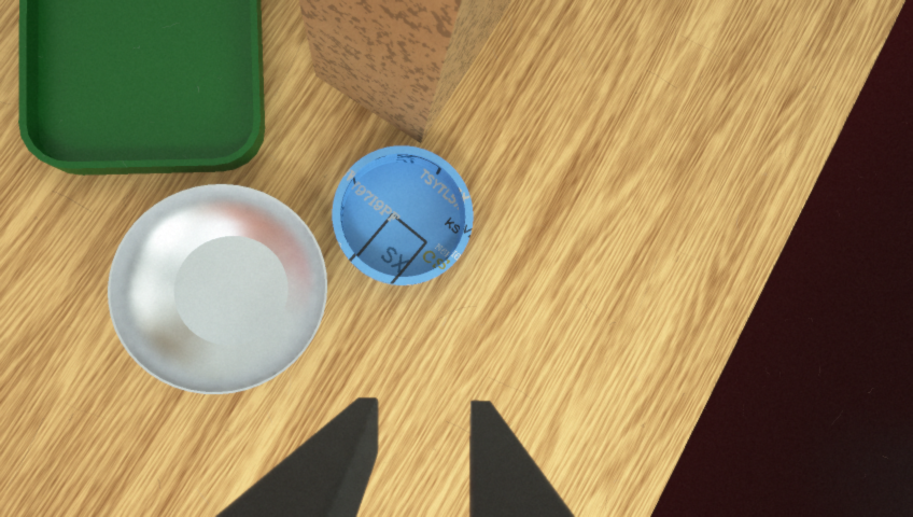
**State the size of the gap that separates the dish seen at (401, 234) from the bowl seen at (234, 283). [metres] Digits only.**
0.01

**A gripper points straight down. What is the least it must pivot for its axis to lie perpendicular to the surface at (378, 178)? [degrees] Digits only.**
0

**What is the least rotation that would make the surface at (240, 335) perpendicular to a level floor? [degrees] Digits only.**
90

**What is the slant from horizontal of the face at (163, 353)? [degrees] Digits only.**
47

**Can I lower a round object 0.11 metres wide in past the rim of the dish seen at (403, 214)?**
No.

